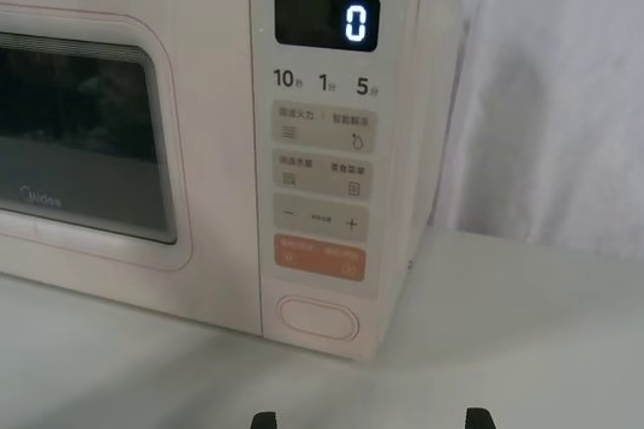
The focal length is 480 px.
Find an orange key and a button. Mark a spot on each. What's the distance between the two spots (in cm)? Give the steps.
Orange key: at (320, 258), depth ≈ 29.2 cm
Button: at (316, 316), depth ≈ 31.5 cm
Gap across the image ≈ 3.8 cm
Depth gap = 31.5 − 29.2 = 2.3 cm
Straight-line distance = √(gap across the image² + depth gap²) = √(3.8² + 2.3²) = 4.4 cm
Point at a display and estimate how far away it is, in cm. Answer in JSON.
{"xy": [327, 21], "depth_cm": 22.6}
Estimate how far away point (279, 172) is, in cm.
27.2
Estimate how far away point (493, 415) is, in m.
0.306
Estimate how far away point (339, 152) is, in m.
0.256
